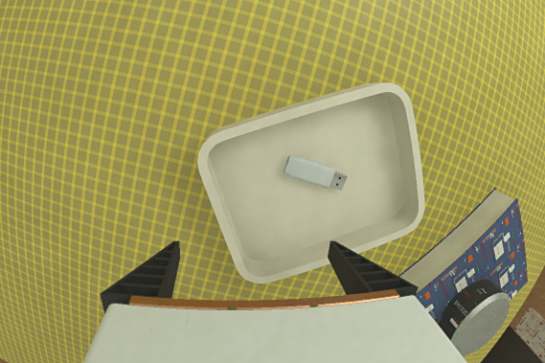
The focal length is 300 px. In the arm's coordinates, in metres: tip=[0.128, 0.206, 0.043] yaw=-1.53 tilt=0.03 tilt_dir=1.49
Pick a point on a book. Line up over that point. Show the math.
Book: pixel (473, 255)
Where the gripper would land: (251, 214)
Offset right in the image: about 0.215 m
Offset up in the image: about -0.031 m
Image right, in the arm's axes = (cos(yaw), sin(yaw)) = (cos(-1.53), sin(-1.53)) = (0.041, -0.999)
Image up, in the arm's axes = (-sin(yaw), cos(yaw)) = (0.999, 0.041)
Move = offset right * image right + offset up * image up = 0.215 * (0.041, -0.999) + (-0.031) * (0.999, 0.041) = (-0.022, -0.216) m
Goal = tip + move = (0.128, 0.206) + (-0.022, -0.216) = (0.106, -0.010) m
Distance to move = sqrt((-0.022)^2 + (-0.216)^2) = 0.217 m
Lined up before the move (within 0.02 m)? 0.217 >= 0.02, so no
